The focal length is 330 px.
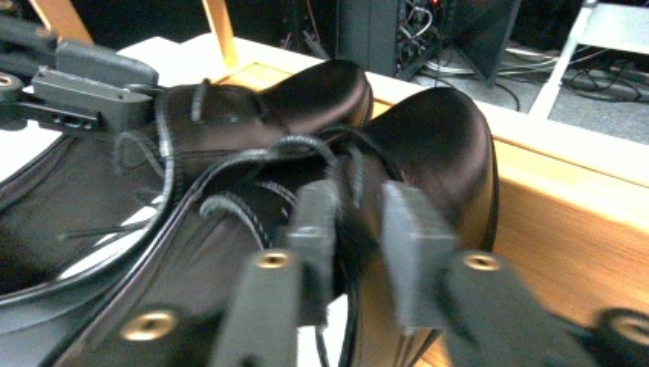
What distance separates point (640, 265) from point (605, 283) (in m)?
0.03

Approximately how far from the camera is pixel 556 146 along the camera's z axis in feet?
0.85

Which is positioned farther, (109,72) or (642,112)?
(642,112)

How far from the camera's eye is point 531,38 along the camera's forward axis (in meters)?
1.97

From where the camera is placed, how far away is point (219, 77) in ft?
1.26

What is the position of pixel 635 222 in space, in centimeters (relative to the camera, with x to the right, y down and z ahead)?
(19.3, 2.4, 20.4)

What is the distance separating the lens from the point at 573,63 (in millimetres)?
1818

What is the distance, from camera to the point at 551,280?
0.598 feet

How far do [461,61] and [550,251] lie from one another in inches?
80.81

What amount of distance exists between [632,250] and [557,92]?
1.87 metres

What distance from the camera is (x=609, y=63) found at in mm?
1788

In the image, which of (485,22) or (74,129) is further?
(485,22)

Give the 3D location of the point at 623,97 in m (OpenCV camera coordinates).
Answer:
(1.478, -0.425, 1.630)

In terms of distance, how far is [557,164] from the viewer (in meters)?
0.24

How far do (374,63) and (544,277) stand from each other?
1.45 m

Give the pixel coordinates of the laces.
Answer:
(357, 179)

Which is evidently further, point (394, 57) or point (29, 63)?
point (394, 57)

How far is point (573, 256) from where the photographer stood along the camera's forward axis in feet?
0.63
